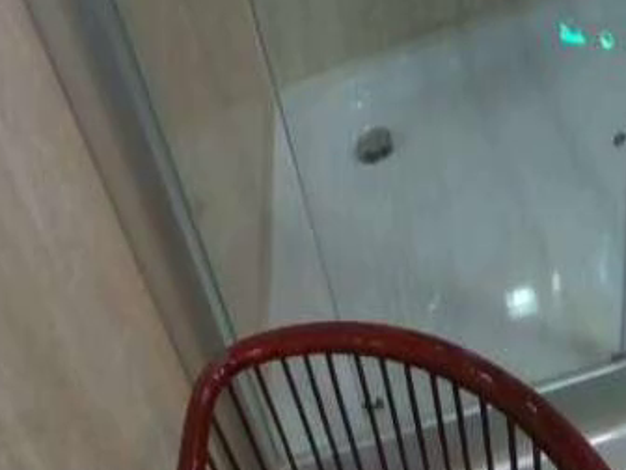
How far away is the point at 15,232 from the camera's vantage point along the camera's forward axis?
0.34m

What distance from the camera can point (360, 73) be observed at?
0.46 m

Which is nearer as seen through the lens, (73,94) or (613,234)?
(73,94)

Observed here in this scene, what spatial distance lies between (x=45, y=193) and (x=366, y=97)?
227mm

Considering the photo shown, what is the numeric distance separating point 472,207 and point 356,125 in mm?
113

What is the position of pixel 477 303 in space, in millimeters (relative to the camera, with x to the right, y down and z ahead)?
(148, 46, 545)

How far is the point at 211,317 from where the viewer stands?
1.643 feet

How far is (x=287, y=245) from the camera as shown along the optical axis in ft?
1.69

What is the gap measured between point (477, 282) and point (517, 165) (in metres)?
0.09

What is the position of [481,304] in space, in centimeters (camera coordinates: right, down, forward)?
(15.2, 4.8, 54.5)

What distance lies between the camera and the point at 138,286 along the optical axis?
47.1cm

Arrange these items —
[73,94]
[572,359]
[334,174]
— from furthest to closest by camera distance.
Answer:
1. [572,359]
2. [334,174]
3. [73,94]

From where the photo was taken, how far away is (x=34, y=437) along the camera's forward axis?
31.6 centimetres

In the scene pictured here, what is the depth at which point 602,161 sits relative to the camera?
489 millimetres

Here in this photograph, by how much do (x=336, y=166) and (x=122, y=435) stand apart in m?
0.22

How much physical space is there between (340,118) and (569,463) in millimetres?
260

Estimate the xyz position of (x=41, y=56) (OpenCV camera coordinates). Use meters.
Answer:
(-0.170, -0.083, 0.400)

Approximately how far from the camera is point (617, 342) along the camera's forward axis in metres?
0.56

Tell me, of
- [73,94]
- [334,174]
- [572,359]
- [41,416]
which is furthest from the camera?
[572,359]

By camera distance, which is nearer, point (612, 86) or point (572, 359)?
point (612, 86)

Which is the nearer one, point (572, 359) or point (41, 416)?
point (41, 416)

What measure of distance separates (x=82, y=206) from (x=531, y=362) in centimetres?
41.0

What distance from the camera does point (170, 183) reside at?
46.3 centimetres
